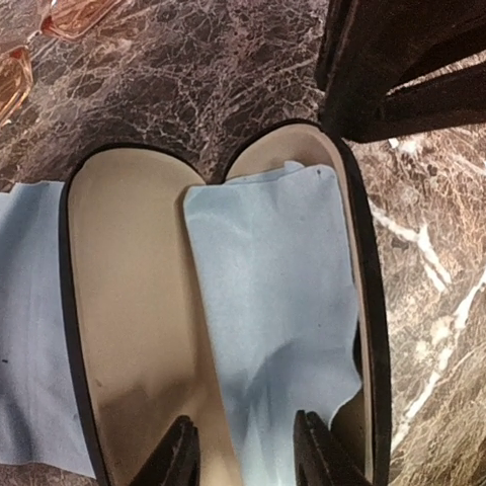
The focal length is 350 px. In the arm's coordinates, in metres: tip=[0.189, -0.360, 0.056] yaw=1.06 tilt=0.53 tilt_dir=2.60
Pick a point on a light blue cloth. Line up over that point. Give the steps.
Light blue cloth: at (273, 294)
Going straight down, the gripper lands at: (246, 400)
Offset right in the image ≈ 0.010 m
Offset up in the image ≈ 0.039 m
Image right, in the arm's axes = (cos(yaw), sin(yaw)) = (cos(1.06), sin(1.06)) = (0.489, 0.872)
Image up, in the arm's axes = (-sin(yaw), cos(yaw)) = (-0.872, 0.489)
Move = offset right · image right + offset up · image up = 0.010 · (0.489, 0.872) + 0.039 · (-0.872, 0.489) = (-0.029, 0.028) m
Target = tip + move = (0.189, -0.360) + (-0.029, 0.028) = (0.160, -0.332) m
Length of the move = √((-0.029)² + 0.028²) = 0.040 m
Lined up already (within 0.02 m)? 0.040 ≥ 0.02, so no
